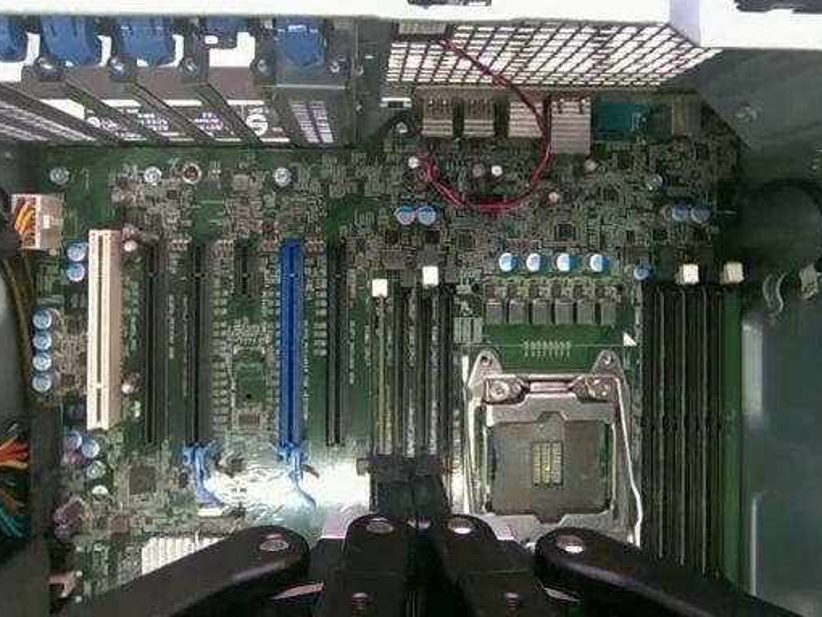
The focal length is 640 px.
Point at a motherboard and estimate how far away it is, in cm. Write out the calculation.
Position in the image: (268, 321)
Opposite edges: (38, 373), (729, 334)
Span in the image = sqrt((729 - 38)^2 + (373 - 334)^2) = 692 px
Physical span: about 31.9 cm
Distance = focal length * physical span / span in the image = 640 * 31.9 / 692 = 29.5 cm
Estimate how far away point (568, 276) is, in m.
0.296
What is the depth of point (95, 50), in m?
0.176
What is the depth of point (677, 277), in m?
0.283
